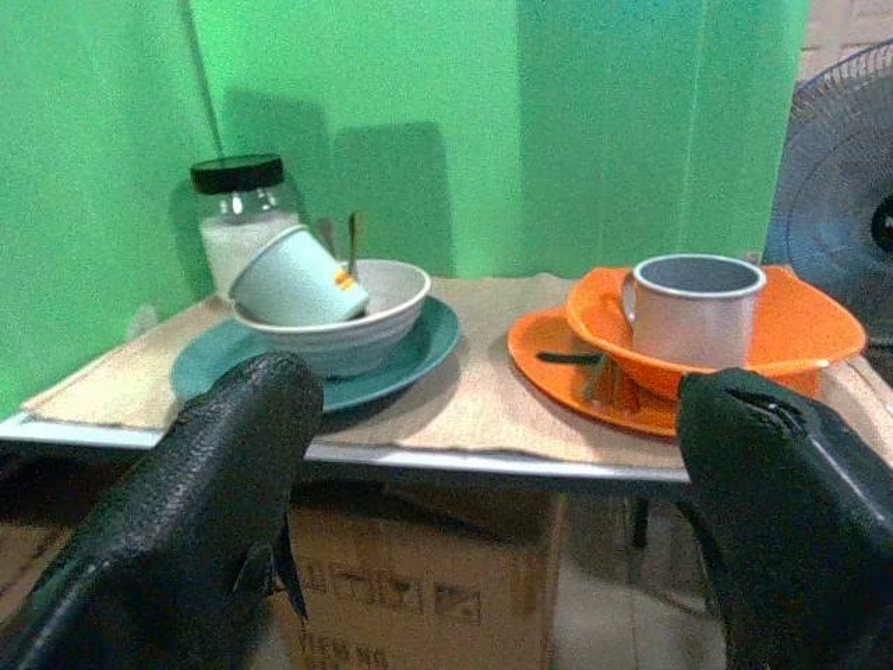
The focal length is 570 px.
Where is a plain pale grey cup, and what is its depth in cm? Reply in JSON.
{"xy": [689, 303], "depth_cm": 34.9}
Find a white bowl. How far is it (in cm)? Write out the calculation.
Location: (345, 348)
Edges: (274, 349), (428, 292)
Span in the image = √((428 − 274)² + (349 − 292)²) = 164 px
True span ≈ 11.8 cm
Depth = focal length × true span / span in the image = 570 × 11.8 / 164 = 41.0 cm
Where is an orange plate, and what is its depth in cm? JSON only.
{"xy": [804, 331], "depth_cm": 38.1}
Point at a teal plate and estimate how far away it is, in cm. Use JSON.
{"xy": [225, 345], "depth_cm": 47.3}
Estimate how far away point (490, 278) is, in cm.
63.0
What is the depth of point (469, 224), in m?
0.615
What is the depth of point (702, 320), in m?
0.351
